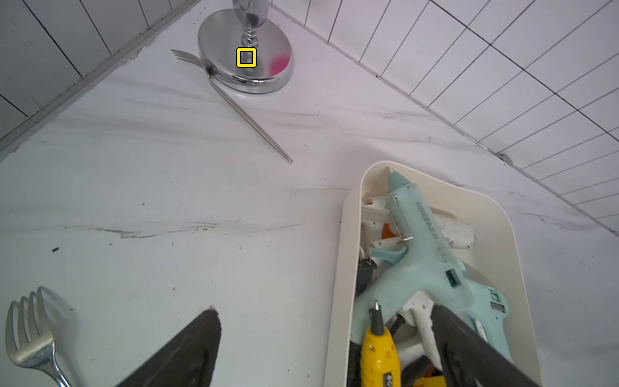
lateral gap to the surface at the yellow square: left 11 cm
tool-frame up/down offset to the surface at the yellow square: up 11 cm
